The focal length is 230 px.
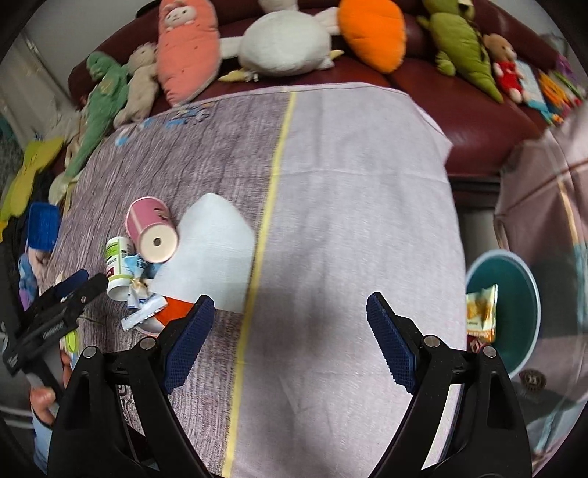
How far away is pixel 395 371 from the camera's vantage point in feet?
0.235

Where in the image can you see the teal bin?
[515, 316]

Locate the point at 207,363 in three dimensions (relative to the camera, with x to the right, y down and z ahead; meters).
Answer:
(-0.099, 0.151, 0.226)

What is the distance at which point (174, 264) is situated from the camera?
24.1 cm

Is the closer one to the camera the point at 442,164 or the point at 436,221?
the point at 436,221

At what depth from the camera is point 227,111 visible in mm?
413

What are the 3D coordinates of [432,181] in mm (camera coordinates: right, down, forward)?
(207, -81, 277)

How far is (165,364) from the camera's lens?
0.063m

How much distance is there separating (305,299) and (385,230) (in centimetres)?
12.7

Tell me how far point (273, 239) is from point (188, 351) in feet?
0.682

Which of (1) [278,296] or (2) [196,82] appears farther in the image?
(2) [196,82]

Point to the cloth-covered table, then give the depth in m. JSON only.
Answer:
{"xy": [348, 191], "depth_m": 0.287}

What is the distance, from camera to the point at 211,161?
1.165 feet

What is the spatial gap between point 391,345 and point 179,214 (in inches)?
13.28

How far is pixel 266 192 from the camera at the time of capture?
0.313 m

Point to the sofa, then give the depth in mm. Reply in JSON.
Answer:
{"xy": [441, 84], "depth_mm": 482}

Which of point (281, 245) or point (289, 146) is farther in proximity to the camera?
point (289, 146)

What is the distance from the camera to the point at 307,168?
12.38 inches

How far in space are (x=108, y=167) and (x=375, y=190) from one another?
640 millimetres

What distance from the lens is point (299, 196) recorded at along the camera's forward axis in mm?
298
